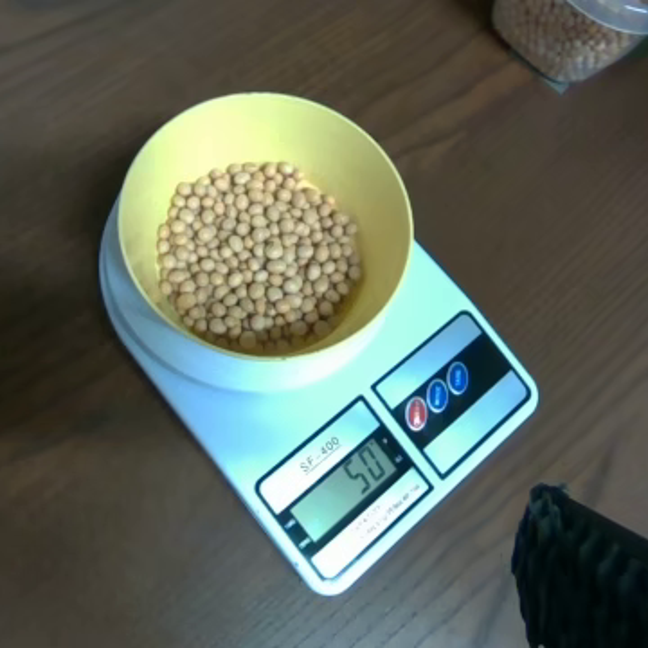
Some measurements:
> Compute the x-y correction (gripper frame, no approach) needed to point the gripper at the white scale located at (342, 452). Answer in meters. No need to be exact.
The in-plane displacement from the gripper axis to the white scale located at (342, 452) amounts to 0.05 meters to the right and 0.10 meters down.
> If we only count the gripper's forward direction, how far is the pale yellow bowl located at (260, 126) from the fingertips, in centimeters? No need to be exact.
About 21 centimeters, forward only.
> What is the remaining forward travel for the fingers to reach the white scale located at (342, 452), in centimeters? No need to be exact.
15 centimeters more.
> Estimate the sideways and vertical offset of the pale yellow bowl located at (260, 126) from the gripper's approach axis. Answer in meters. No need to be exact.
Move the gripper 0.01 meters to the right and 0.04 meters up.
